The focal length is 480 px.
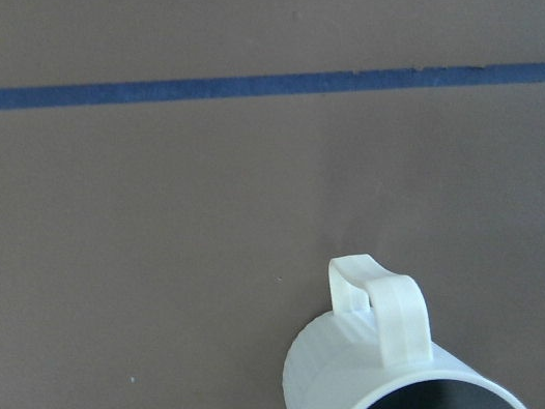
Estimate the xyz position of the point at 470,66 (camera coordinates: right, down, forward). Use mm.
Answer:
(107, -75, 265)

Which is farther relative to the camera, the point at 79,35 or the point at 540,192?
the point at 540,192

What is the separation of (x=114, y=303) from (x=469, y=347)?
0.196 metres

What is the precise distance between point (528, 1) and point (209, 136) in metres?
0.188

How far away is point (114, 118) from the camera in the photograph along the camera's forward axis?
0.248 meters

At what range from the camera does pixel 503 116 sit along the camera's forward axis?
0.880ft

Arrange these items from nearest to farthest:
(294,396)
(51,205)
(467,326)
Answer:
1. (294,396)
2. (51,205)
3. (467,326)

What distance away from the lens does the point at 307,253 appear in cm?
26.0

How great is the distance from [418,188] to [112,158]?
16.4cm

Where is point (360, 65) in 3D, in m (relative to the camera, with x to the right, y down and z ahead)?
(0.046, -0.074, 0.259)

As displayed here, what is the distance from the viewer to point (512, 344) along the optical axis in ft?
0.897

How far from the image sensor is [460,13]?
0.865ft

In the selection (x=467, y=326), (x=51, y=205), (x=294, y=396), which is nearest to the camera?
(x=294, y=396)

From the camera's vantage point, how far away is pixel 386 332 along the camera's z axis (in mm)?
191

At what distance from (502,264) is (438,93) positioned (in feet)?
0.331

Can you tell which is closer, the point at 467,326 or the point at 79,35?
the point at 79,35

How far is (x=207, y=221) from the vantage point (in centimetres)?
25.5

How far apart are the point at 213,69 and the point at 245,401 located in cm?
17.8

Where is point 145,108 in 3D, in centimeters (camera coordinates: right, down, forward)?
(-6.6, -5.0, 24.9)

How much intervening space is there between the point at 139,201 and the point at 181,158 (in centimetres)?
3.1

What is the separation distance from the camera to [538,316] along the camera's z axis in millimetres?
274

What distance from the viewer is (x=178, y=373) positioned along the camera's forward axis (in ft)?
0.841

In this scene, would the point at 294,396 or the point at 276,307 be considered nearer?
the point at 294,396
